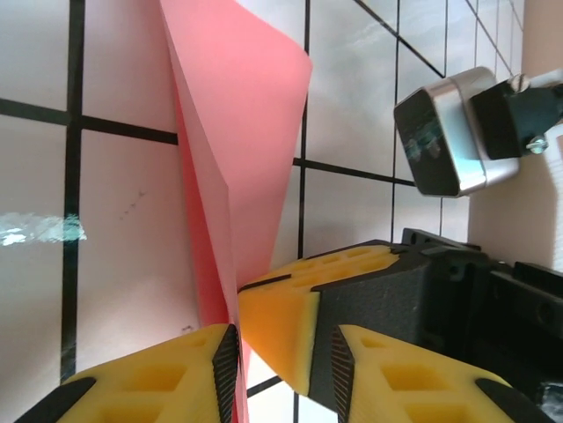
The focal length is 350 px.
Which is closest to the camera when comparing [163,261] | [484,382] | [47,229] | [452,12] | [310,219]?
[484,382]

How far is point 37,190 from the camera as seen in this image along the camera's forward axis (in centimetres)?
8.9

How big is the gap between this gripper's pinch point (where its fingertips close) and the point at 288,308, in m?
0.02

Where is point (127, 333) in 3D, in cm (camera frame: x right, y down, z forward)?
(-4.7, 3.7, 10.8)

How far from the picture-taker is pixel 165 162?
11.6 cm

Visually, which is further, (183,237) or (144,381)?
(183,237)

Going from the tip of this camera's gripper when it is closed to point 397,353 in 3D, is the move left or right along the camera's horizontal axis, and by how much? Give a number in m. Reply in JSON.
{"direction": "right", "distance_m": 0.023}

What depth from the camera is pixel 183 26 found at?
0.12 m

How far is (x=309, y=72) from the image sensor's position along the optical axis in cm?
16.9

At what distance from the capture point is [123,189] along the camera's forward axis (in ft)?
0.35

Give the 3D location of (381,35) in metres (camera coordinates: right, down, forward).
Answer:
(0.066, -0.115, 0.223)

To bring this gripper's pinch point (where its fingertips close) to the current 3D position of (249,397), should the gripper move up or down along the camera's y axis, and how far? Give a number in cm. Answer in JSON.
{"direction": "down", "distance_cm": 4.3}

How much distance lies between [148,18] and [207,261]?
0.08 m

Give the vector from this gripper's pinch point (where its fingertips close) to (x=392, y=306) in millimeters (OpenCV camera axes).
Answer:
(34, -5, 14)

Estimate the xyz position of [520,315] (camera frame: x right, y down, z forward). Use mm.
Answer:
(72, 30, 103)

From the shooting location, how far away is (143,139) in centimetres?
11.0

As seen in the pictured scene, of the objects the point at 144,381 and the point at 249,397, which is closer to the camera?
the point at 144,381

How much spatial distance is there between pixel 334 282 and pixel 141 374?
2.52 inches

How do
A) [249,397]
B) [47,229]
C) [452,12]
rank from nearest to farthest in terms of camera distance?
[47,229] → [249,397] → [452,12]

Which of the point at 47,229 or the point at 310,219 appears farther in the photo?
the point at 310,219

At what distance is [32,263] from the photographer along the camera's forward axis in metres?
0.09

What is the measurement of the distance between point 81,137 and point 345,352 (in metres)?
0.09

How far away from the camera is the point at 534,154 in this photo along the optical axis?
112 mm

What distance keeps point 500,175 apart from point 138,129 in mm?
120

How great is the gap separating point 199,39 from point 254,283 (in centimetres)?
9.2

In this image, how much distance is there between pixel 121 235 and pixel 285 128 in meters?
0.09

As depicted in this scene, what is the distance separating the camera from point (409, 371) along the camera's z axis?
72mm
